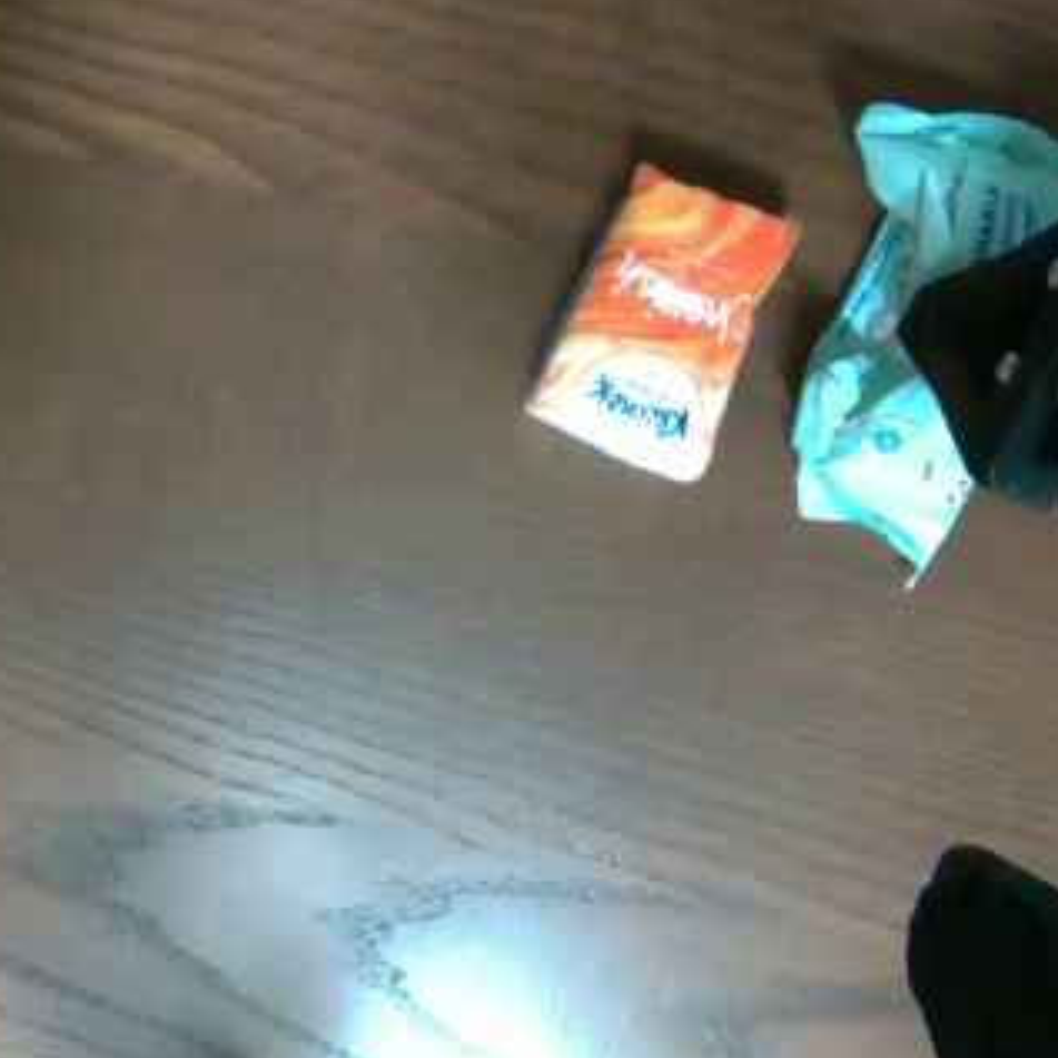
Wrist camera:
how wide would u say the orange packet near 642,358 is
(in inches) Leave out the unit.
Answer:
1.8
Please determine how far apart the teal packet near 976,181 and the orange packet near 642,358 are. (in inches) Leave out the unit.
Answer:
3.6
